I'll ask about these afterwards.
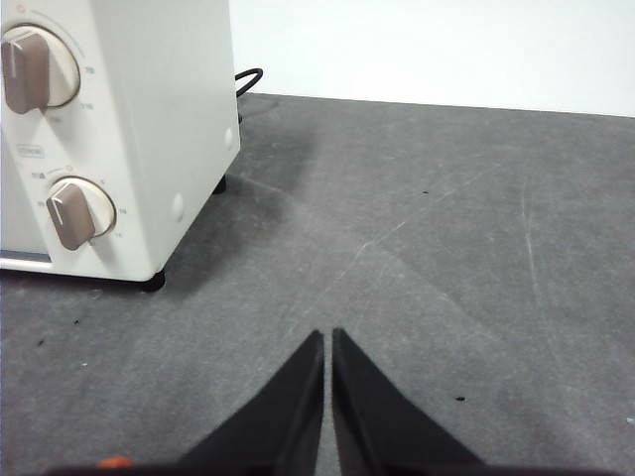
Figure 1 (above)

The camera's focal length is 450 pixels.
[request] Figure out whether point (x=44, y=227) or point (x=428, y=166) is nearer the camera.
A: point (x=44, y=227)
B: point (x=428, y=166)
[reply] A
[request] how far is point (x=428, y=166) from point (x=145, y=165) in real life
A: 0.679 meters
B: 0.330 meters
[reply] B
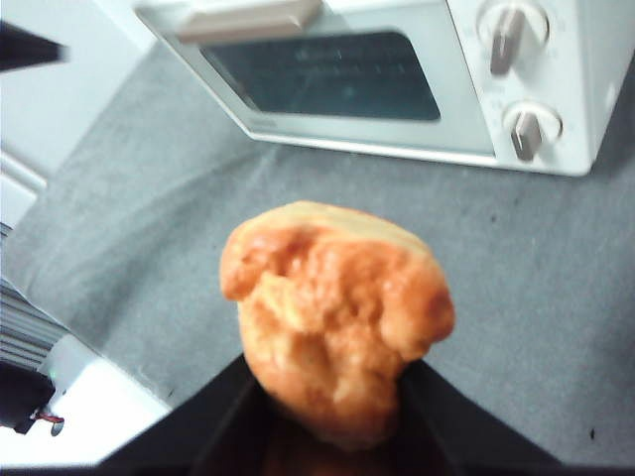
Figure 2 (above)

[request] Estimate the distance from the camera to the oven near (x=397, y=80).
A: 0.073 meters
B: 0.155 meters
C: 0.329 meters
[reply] C
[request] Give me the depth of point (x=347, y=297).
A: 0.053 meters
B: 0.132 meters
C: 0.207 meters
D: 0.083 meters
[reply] D
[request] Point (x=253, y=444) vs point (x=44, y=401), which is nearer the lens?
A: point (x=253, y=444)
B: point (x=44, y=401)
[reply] A
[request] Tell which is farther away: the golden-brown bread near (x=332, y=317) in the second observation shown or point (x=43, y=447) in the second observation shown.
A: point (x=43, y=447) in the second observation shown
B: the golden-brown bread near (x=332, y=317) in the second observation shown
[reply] A
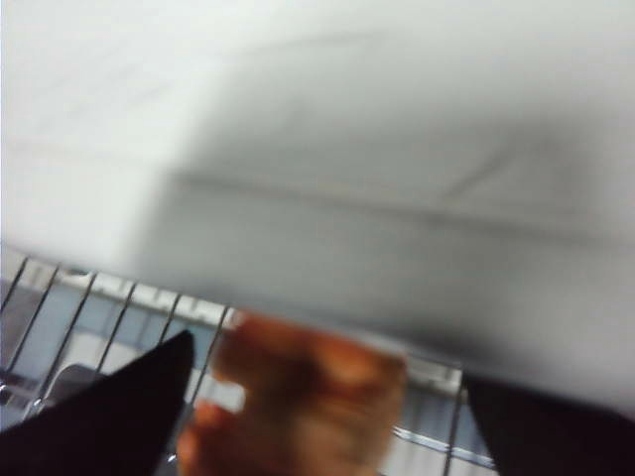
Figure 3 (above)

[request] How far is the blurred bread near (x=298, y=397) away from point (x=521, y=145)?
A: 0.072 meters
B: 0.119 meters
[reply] A
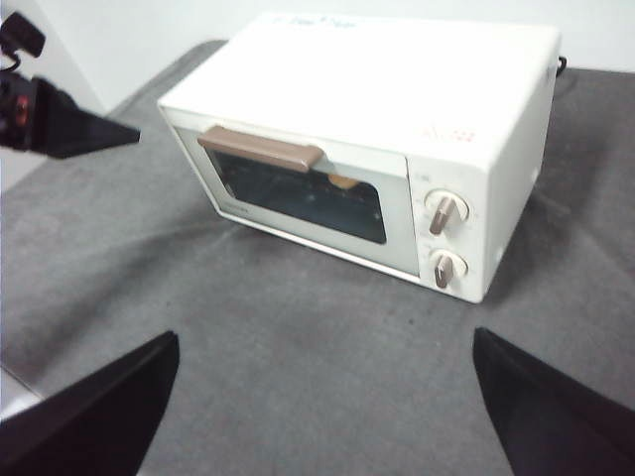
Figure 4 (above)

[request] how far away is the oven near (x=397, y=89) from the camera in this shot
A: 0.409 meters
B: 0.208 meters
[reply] A
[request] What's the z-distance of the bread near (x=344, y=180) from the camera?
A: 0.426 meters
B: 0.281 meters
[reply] A
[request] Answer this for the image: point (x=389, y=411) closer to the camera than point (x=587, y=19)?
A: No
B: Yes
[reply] B
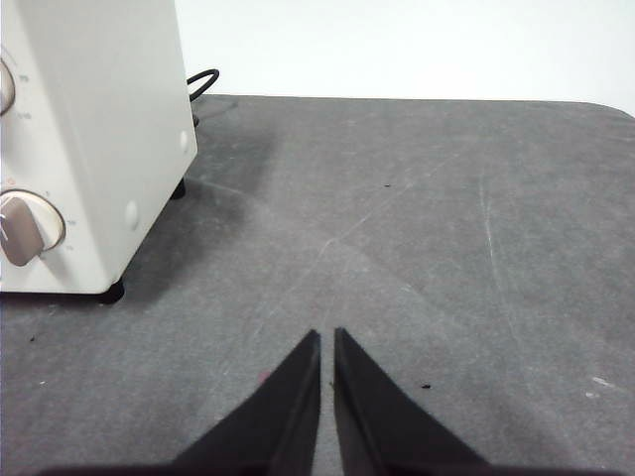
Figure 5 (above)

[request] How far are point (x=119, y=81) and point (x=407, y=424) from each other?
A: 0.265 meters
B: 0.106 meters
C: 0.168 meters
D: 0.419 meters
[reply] A
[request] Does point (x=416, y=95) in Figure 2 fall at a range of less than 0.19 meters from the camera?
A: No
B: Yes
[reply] A
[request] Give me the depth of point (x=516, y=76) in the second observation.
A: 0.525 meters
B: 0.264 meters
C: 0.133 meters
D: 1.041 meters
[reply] B
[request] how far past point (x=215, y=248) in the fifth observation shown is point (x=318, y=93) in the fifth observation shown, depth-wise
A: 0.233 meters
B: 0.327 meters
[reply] B
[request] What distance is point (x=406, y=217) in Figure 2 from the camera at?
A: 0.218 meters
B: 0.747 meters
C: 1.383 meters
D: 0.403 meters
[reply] D
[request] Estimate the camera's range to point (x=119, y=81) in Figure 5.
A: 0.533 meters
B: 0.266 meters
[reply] B
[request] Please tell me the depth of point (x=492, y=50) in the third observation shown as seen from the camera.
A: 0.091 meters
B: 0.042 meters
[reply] A
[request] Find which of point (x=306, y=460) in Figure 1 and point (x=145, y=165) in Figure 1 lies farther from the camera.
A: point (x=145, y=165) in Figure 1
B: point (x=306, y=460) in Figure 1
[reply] A
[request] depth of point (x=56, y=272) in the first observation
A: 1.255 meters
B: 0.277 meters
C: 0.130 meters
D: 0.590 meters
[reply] B
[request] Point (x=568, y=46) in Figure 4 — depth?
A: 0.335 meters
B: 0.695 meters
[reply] B
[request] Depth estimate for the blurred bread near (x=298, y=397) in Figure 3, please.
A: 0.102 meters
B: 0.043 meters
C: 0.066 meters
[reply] A
